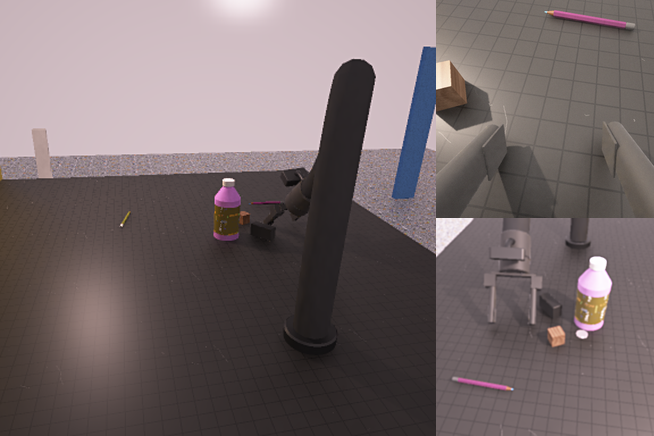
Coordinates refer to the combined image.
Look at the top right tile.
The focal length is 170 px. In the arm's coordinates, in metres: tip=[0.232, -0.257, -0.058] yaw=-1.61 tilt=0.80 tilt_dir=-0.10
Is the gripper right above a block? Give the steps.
Block: pixel (438, 86)
Spot straight below the gripper: (553, 141)
Gap right in the image ≈ -0.087 m
Gap up in the image ≈ 0.035 m
Image right, in the arm's axes = (cos(yaw), sin(yaw)) = (cos(-1.61), sin(-1.61)) = (-0.039, -0.999)
Image up, in the arm's axes = (-sin(yaw), cos(yaw)) = (0.999, -0.039)
Move = gap right × image right + gap up × image up = -0.087 × (-0.039, -0.999) + 0.035 × (0.999, -0.039) = (0.038, 0.086) m
Goal = tip + move = (0.232, -0.257) + (0.038, 0.086) = (0.270, -0.171) m
Length of the move = √(0.038² + 0.086²) = 0.094 m
Lined up (within 0.02 m)? 0.094 ≥ 0.02, so no
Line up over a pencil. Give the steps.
Pencil: pixel (592, 19)
Spot straight below the gripper: (553, 141)
Gap right in the image ≈ 0.045 m
Gap up in the image ≈ 0.152 m
Image right, in the arm's axes = (cos(yaw), sin(yaw)) = (cos(-1.61), sin(-1.61)) = (-0.039, -0.999)
Image up, in the arm's axes = (-sin(yaw), cos(yaw)) = (0.999, -0.039)
Move = gap right × image right + gap up × image up = 0.045 × (-0.039, -0.999) + 0.152 × (0.999, -0.039) = (0.150, -0.051) m
Goal = tip + move = (0.232, -0.257) + (0.150, -0.051) = (0.382, -0.308) m
Length of the move = √(0.150² + (-0.051)²) = 0.158 m
Already lined up (within 0.02 m)? 0.158 ≥ 0.02, so no
